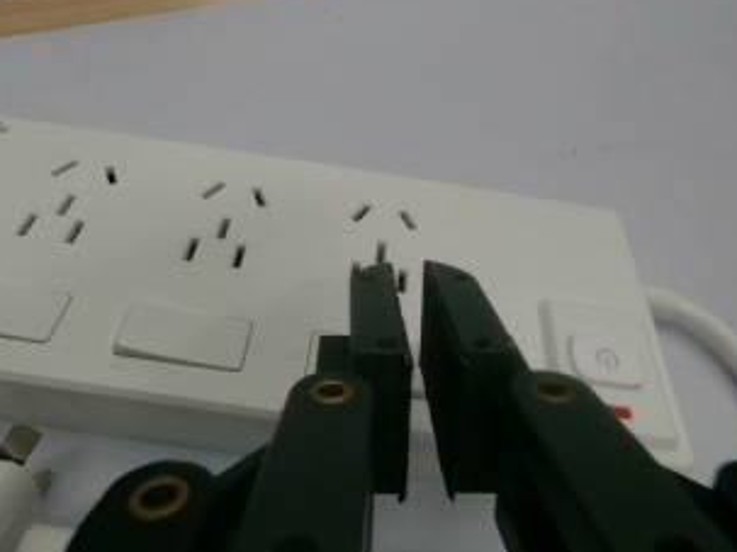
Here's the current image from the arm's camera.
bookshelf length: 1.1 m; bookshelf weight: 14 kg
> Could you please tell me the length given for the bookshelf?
1.1 m
> Which is nearer to us in this shot, the point at pixel (602, 356) or the point at (538, 35)?
The point at pixel (602, 356) is in front.
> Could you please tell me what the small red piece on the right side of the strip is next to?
It is just below the switch with the power symbol.
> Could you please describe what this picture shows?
A dark gripper is held over a white power strip with several sockets and switches, which rests on a pale surface.
